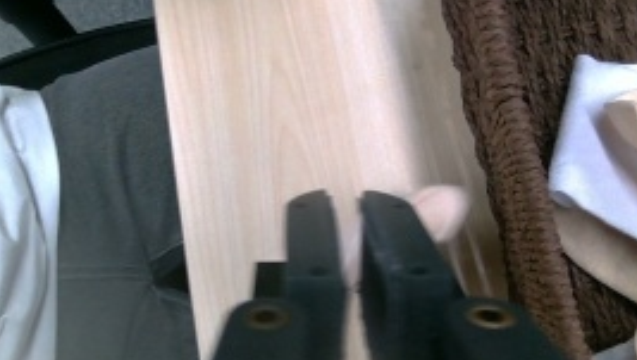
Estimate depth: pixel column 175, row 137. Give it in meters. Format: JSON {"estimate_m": 0.311}
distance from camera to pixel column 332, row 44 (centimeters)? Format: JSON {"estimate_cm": 30.4}
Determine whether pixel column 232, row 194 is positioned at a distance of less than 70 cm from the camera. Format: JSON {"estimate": true}
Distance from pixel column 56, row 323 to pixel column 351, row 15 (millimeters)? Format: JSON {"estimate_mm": 292}
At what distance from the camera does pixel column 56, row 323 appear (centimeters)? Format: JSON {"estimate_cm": 36.0}
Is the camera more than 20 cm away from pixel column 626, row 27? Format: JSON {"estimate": true}
